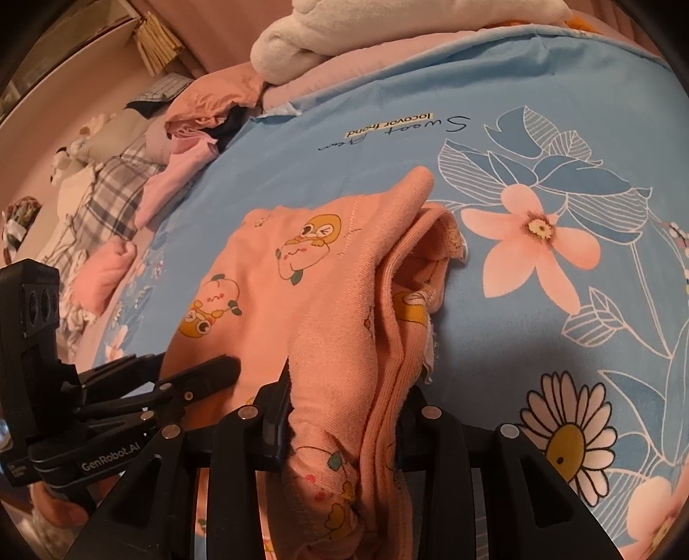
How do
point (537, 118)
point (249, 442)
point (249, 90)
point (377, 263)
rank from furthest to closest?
point (249, 90)
point (537, 118)
point (377, 263)
point (249, 442)

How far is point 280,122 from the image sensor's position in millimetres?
395

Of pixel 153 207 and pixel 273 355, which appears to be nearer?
pixel 273 355

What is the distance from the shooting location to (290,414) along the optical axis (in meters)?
0.080

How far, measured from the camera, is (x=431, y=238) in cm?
11.6

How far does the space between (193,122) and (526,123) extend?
646 mm

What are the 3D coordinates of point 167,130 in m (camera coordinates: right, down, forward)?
(-0.436, -0.407, 0.451)

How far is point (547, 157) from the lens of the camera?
139mm

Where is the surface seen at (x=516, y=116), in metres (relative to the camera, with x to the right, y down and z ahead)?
(0.166, -0.174, 0.173)

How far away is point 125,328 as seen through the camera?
12.37 inches

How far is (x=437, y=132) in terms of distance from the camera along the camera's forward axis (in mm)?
206

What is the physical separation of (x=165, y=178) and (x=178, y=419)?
58.7cm

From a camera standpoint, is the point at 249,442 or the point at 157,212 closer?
the point at 249,442

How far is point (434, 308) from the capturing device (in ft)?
0.389

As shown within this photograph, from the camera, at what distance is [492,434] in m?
0.068

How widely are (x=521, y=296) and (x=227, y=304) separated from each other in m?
0.166

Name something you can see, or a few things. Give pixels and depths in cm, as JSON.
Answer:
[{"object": "garment", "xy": [280, 267], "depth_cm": 15.2}]

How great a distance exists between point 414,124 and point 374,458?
284 millimetres
